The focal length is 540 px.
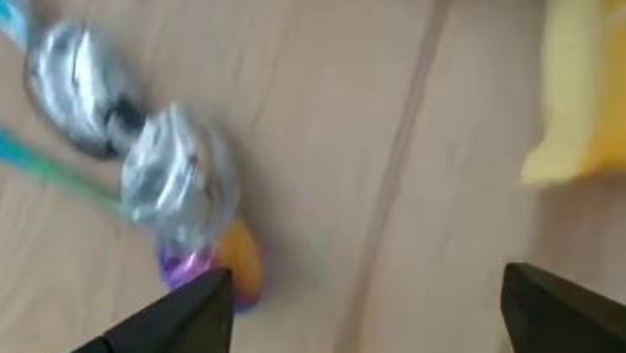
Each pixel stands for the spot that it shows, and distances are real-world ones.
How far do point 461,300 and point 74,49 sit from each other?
15.9 cm

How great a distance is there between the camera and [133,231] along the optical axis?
193 millimetres

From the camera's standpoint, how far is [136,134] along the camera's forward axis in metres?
0.19

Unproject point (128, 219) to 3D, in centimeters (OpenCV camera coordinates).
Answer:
(-6.6, 1.6, 19.4)

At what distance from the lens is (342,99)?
181 mm

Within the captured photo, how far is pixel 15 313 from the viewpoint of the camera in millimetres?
201

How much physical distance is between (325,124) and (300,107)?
11mm

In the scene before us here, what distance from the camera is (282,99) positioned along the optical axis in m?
0.19

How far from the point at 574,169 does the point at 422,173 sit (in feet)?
0.16

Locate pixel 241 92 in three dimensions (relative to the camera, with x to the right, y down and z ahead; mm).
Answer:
(-25, -29, 190)

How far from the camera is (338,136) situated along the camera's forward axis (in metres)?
0.18

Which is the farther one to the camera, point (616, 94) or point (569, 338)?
point (616, 94)

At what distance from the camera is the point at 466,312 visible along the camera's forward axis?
0.16m

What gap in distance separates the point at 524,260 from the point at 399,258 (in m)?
0.04

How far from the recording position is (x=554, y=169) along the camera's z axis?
13.8 centimetres

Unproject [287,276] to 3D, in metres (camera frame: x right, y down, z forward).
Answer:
(-0.009, 0.033, 0.178)

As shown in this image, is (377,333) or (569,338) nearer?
(569,338)

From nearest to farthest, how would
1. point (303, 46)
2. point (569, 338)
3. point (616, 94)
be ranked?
1. point (569, 338)
2. point (616, 94)
3. point (303, 46)

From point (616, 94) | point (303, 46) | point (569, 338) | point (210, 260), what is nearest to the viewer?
point (569, 338)

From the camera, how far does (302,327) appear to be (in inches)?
6.90

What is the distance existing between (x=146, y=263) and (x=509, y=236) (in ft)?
0.40

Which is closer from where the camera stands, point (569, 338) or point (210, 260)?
point (569, 338)

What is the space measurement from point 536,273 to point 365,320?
3.21 inches
